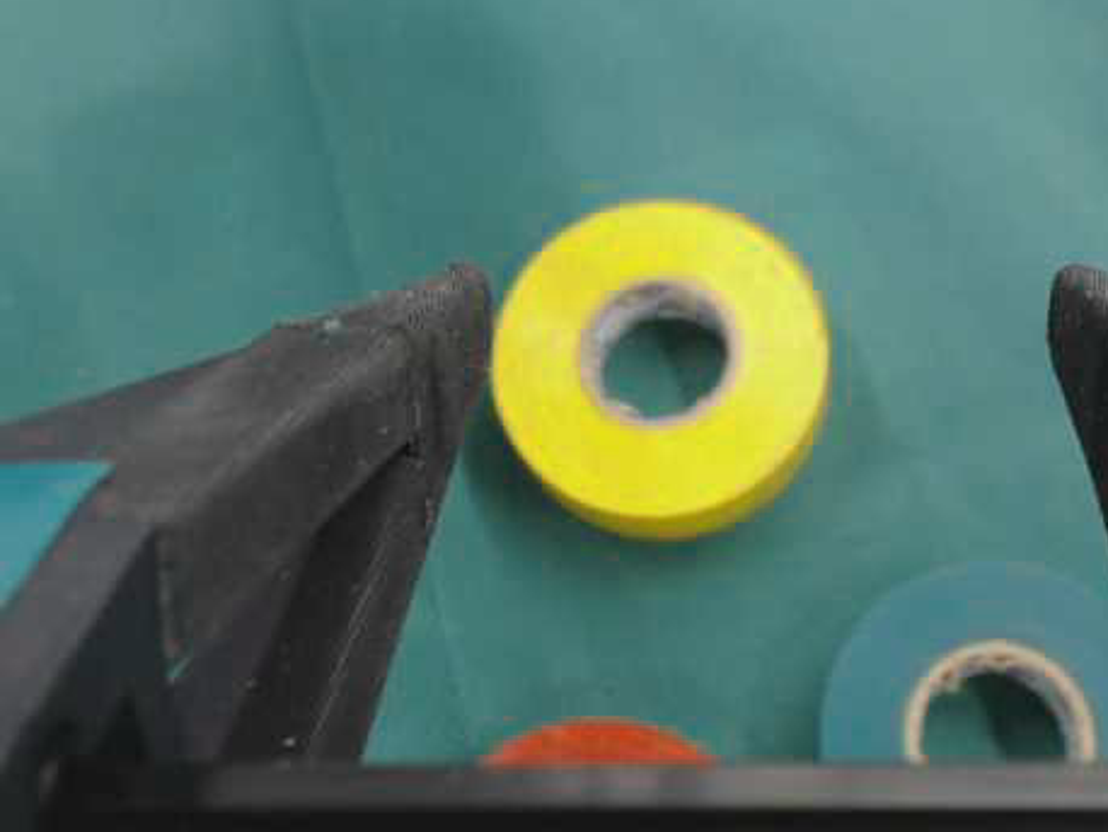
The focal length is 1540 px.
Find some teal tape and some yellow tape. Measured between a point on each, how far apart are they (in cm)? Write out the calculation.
Teal tape: at (980, 613), depth ≈ 31.7 cm
Yellow tape: at (685, 475), depth ≈ 33.2 cm
Gap in the image plane ≈ 6.7 cm
Depth gap = 33.2 - 31.7 = 1.5 cm
Distance = √(gap in the image plane² + depth gap²) = √(6.7² + 1.5²) = 6.9 cm
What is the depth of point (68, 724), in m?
0.088
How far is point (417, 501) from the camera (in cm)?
14.3
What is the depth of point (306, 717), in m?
0.124
